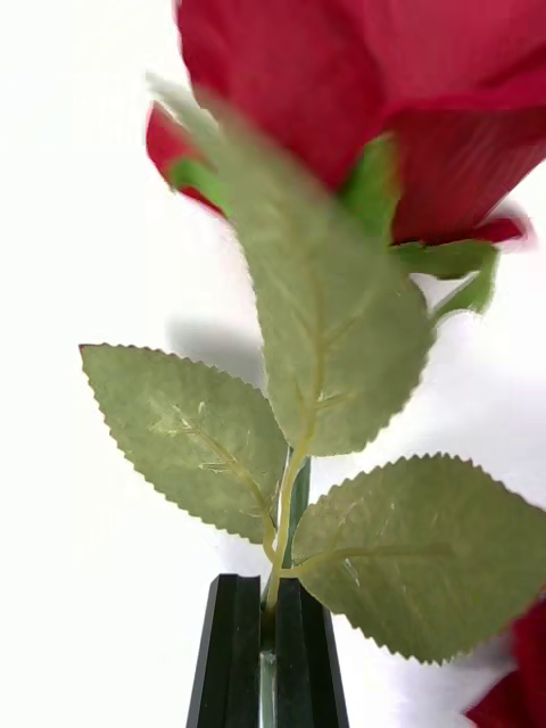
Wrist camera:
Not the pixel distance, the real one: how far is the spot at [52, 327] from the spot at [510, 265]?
144 millimetres
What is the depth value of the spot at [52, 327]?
137 millimetres
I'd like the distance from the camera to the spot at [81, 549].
138 millimetres
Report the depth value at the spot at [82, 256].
137 millimetres
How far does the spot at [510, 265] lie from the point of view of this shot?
139 millimetres
